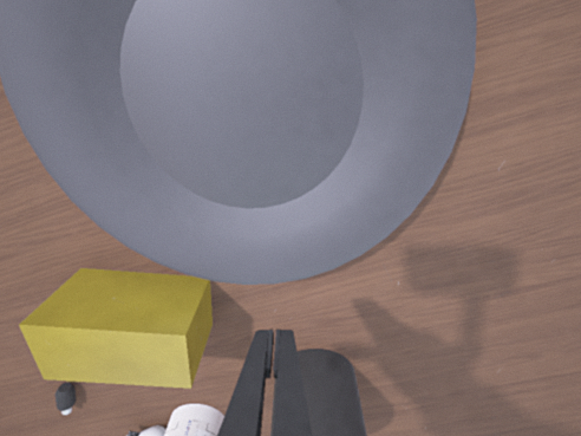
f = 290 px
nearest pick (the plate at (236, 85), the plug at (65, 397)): the plate
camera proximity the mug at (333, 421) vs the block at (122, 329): the block
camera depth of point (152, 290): 21.4 centimetres
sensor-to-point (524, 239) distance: 21.0 centimetres
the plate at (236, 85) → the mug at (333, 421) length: 23.5 centimetres
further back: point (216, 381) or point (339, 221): point (216, 381)
